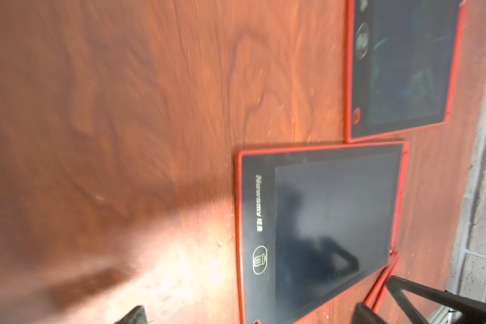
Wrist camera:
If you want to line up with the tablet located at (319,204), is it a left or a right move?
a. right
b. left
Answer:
a
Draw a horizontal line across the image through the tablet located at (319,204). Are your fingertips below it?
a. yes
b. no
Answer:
a
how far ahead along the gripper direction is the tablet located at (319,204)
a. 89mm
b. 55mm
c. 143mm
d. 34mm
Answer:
a
